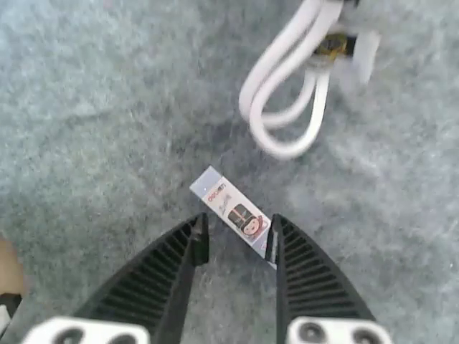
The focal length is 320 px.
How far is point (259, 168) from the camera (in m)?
0.185
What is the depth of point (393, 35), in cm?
20.1
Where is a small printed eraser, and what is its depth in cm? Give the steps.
Pixel: (212, 188)
Edge pixels: (226, 223), (248, 199)
Size in the image = sqrt((248 - 226)^2 + (223 - 199)^2) = 33 px
Actual size ≈ 1.7 cm
Distance from the camera = focal length * actual size / size in the image = 320 * 1.7 / 33 = 16.5 cm
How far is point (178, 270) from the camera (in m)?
0.100
